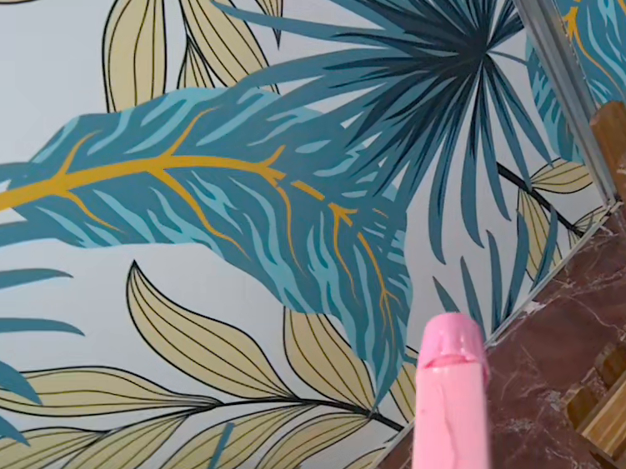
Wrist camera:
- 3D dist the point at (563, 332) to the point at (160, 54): 49.7 centimetres.
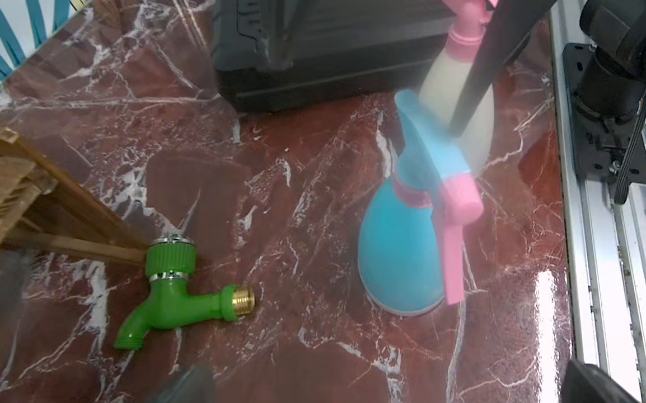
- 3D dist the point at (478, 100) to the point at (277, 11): 9.5 centimetres.
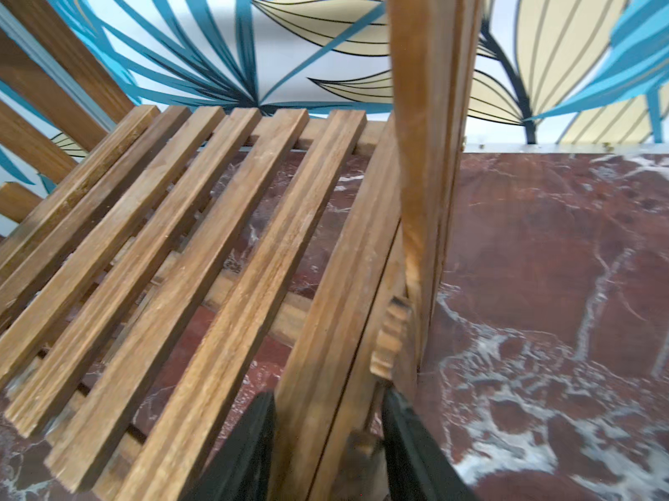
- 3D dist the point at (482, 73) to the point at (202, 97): 38.2 centimetres.
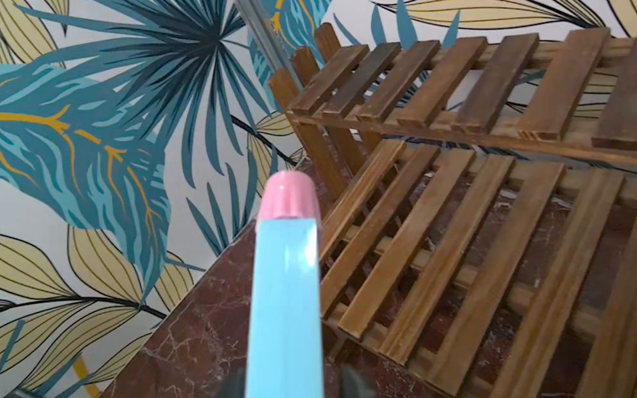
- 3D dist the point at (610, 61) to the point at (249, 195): 67.2 centimetres.
